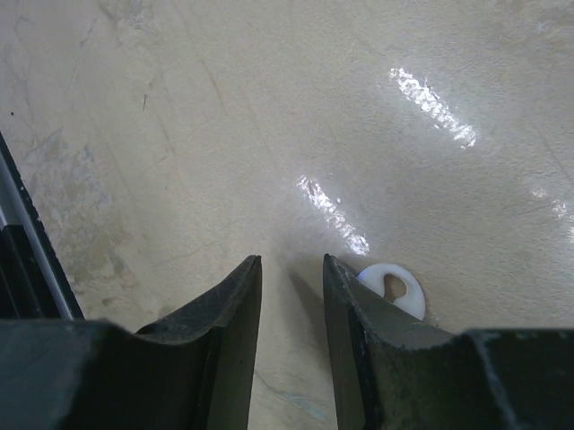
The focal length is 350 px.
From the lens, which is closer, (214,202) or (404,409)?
(404,409)

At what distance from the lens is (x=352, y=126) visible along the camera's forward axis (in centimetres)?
14.9

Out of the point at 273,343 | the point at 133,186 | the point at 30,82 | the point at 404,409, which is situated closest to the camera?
the point at 404,409

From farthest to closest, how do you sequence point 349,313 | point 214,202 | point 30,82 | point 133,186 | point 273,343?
point 30,82
point 133,186
point 214,202
point 273,343
point 349,313

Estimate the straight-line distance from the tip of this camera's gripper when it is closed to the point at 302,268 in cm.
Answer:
1.2

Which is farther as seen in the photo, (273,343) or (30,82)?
(30,82)

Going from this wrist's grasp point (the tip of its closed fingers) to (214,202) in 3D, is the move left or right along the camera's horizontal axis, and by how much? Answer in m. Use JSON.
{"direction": "left", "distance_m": 0.041}

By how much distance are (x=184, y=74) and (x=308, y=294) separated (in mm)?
142

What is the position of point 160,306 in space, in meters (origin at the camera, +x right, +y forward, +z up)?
(-0.078, 0.206, -0.051)

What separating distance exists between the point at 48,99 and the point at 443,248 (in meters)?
0.310

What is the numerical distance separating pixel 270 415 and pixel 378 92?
154 mm

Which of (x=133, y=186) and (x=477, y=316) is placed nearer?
(x=477, y=316)

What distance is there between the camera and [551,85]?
0.115m

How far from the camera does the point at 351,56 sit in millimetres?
150

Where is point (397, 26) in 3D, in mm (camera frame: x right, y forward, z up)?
(42, 140, 78)

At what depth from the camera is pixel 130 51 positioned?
227 millimetres

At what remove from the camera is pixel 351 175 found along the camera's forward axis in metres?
0.149

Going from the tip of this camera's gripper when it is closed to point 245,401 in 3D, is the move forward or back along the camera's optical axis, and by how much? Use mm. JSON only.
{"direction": "back", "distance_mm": 48}

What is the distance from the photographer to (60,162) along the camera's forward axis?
267mm

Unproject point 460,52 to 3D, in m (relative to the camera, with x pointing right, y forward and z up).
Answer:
(0.061, 0.129, 0.062)

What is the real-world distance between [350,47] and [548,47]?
7.2cm

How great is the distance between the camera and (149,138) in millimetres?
215

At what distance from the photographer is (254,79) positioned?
0.577 ft

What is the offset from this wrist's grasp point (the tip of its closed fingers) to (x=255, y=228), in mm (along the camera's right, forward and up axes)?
(-18, 24, 14)

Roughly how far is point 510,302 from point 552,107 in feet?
0.218

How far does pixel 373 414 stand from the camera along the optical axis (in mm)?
65
